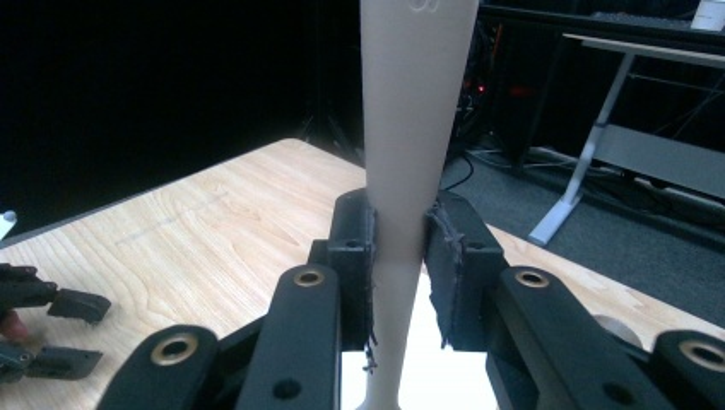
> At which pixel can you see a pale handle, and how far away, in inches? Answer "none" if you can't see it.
(411, 171), 3 in
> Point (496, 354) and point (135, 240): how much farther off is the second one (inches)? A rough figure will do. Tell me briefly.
The front-to-back separation from point (496, 354) back to point (135, 240) is 14 in.
